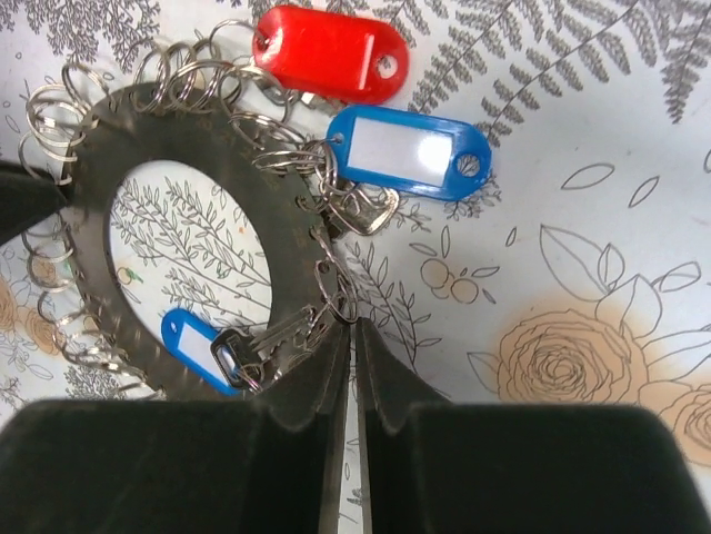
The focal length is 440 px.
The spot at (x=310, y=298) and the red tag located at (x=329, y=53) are 3 inches apart.
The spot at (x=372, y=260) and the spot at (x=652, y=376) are 3 inches apart.
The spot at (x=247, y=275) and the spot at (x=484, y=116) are 4 inches apart.
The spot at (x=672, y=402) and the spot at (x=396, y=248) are 4 inches apart.
